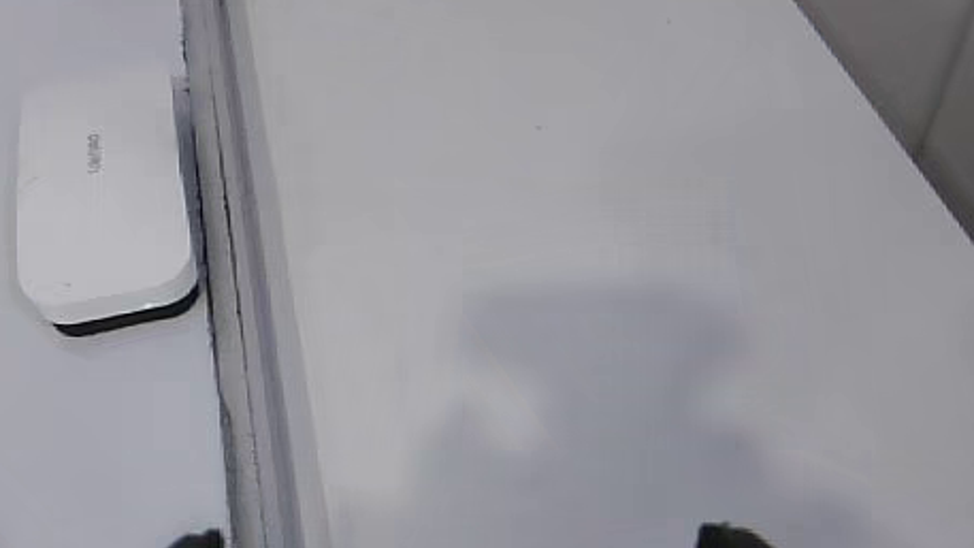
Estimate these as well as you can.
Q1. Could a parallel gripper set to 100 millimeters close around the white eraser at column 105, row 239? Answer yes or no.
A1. yes

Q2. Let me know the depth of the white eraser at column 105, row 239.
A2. It's 38.1 centimeters away.

